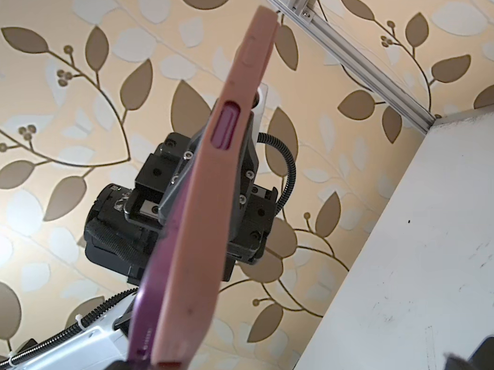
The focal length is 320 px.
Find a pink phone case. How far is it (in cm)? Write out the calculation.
Pixel: (203, 233)
Endpoints: (184, 188), (233, 199)
Size in pixels = √((233 − 184)² + (199 − 188)²) = 50 px
Actual size ≈ 1.3 cm
Distance from the camera = focal length × actual size ÷ size in pixels = 320 × 1.3 ÷ 50 = 8.3 cm
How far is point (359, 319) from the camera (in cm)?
59.6
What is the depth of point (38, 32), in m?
0.635
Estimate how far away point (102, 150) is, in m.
0.672
